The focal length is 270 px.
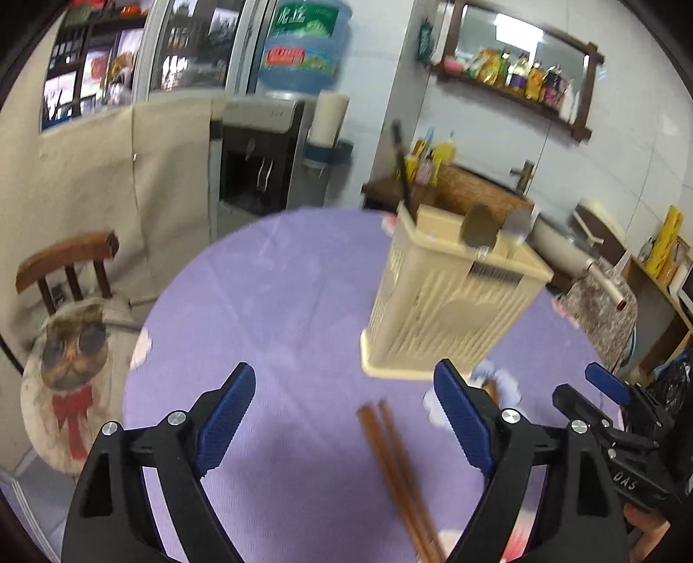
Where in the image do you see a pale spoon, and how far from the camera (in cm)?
[518, 225], 21.8 cm

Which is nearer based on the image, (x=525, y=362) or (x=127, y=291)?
(x=525, y=362)

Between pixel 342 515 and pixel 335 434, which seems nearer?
pixel 342 515

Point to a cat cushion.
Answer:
[74, 347]

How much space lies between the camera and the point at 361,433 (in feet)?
0.682

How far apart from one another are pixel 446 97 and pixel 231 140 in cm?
93.4

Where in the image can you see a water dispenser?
[260,156]

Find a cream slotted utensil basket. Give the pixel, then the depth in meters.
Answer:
[451,303], 0.197 meters

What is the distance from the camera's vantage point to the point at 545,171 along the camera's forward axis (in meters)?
0.840

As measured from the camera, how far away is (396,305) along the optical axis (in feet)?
0.664

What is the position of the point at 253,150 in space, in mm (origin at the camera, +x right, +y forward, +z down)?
(-297, 725, -451)

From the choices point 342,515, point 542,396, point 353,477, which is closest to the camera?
point 342,515

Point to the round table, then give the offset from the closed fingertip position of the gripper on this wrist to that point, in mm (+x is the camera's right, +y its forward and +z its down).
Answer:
(277, 277), offset (-91, 217, -53)

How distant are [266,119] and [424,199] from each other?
583 mm

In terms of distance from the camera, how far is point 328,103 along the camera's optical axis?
609mm

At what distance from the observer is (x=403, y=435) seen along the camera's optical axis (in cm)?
21.2

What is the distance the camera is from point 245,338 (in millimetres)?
261

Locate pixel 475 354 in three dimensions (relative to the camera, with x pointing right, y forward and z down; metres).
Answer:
(0.133, 0.246, 0.064)

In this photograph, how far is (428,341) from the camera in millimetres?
229

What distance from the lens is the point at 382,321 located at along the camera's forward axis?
22.3 centimetres

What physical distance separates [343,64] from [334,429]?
1.052 metres

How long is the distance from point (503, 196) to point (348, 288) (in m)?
0.641
